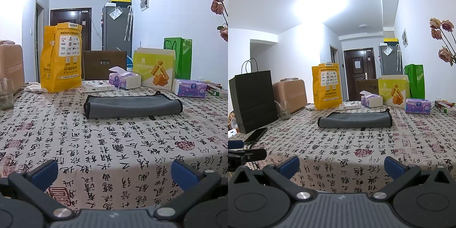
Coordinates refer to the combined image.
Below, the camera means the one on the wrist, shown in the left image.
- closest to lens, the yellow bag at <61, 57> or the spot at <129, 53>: yellow bag at <61, 57>
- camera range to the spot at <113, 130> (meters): 0.422
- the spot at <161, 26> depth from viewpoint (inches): 75.3
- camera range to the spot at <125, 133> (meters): 0.412
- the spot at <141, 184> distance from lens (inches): 11.9
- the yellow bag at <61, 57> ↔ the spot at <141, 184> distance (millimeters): 620
